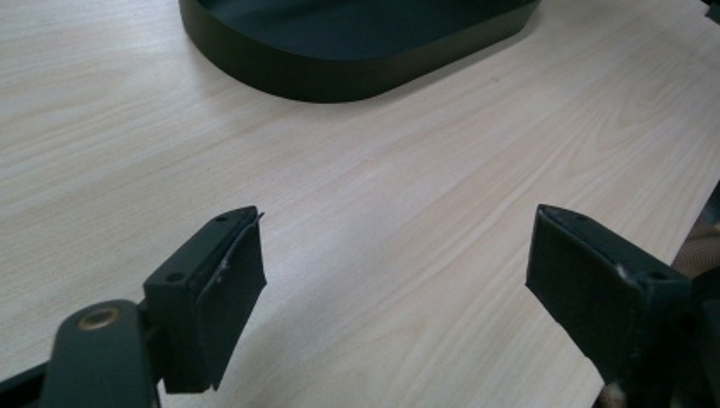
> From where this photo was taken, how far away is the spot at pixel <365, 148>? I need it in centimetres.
19.4 cm
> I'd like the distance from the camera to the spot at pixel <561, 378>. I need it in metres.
0.156 m
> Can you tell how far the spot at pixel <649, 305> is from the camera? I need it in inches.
2.5 in
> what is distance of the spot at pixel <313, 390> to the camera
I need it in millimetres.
131 mm
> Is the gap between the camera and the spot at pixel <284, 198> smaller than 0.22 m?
yep
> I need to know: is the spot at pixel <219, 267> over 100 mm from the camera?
nope
